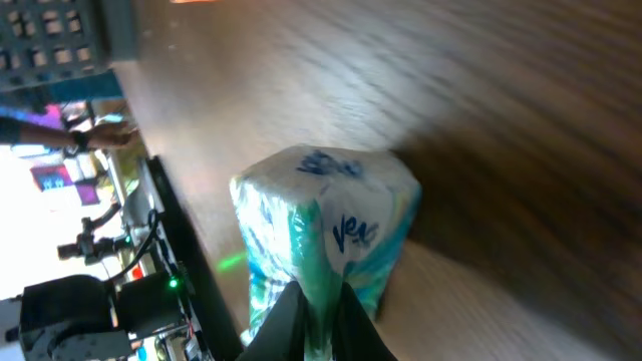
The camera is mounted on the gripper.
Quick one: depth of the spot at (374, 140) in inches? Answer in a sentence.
That's 4.0 inches.
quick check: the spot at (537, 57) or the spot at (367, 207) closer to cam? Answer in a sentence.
It's the spot at (537, 57).
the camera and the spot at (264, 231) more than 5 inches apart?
no
